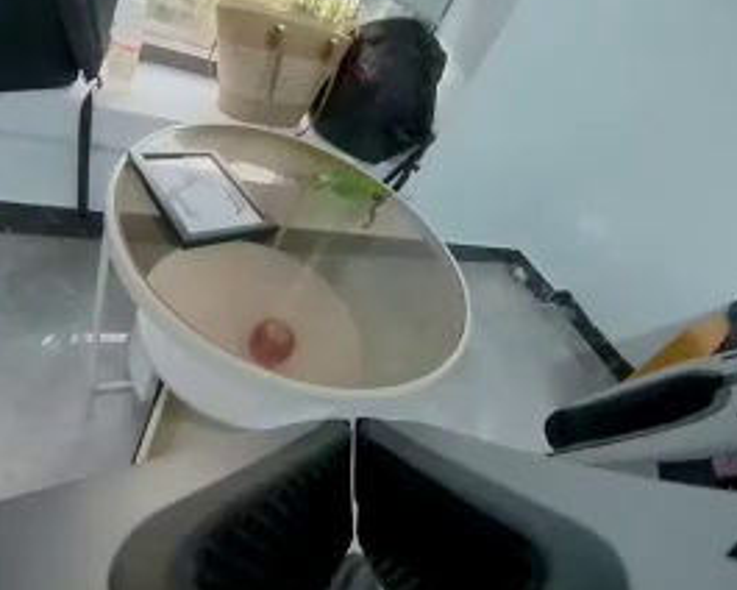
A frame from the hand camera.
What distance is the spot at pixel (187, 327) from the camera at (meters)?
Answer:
0.449 m, roughly.
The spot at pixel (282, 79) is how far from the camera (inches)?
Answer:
The spot at pixel (282, 79) sits about 36.6 in away.
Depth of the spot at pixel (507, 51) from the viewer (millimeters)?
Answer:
Maybe 1093 mm.
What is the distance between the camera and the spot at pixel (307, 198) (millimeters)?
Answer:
Depth: 750 mm.
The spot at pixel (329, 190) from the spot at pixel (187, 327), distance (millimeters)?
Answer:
About 433 mm apart.
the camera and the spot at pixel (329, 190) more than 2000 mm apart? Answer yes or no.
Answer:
No
